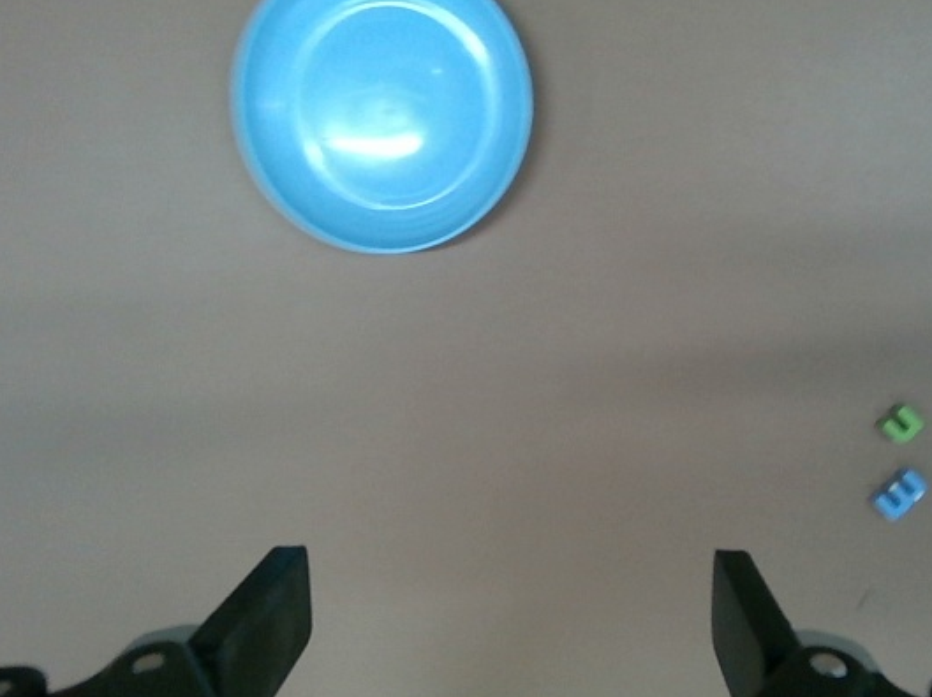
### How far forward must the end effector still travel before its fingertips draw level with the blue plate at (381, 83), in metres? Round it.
0.32 m

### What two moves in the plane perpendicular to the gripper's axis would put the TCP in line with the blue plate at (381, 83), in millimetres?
109 mm to the left, 204 mm up

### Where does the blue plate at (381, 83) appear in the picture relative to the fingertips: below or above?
above

